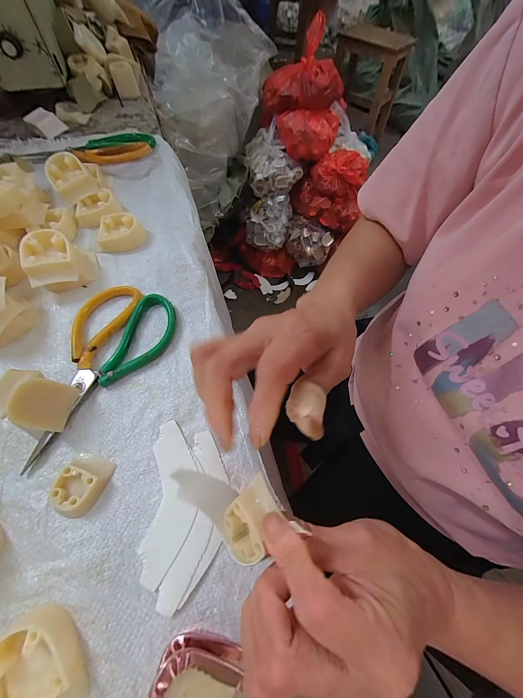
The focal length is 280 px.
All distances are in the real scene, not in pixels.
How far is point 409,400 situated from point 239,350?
6.75 inches

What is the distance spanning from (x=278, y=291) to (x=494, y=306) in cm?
107.5

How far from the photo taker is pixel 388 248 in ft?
0.879

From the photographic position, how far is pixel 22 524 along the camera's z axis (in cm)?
21.6

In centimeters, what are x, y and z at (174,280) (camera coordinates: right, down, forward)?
(-10.3, -8.1, 32.8)

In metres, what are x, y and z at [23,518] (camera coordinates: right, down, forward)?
(-0.187, 0.134, 0.217)

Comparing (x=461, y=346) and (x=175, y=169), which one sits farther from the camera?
(x=175, y=169)

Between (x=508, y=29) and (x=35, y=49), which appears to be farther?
(x=35, y=49)

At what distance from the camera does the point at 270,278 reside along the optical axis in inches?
49.30

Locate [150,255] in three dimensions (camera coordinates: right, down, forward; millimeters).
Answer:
(-136, -115, 339)

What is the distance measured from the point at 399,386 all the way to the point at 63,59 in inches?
27.69

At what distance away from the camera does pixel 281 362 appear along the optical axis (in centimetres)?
13.9

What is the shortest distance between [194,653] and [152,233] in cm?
39.3

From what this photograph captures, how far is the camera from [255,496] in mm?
153

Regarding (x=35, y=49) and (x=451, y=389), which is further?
(x=35, y=49)

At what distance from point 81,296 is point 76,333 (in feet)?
0.205

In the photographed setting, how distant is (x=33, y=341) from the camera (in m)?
0.288

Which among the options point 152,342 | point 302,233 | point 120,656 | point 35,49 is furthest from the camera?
point 302,233

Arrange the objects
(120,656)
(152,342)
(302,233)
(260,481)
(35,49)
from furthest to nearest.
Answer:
(302,233), (35,49), (152,342), (120,656), (260,481)

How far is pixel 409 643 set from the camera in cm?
11.5

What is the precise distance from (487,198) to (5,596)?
434mm

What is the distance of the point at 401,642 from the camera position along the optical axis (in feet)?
0.371

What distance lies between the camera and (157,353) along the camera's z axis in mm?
281
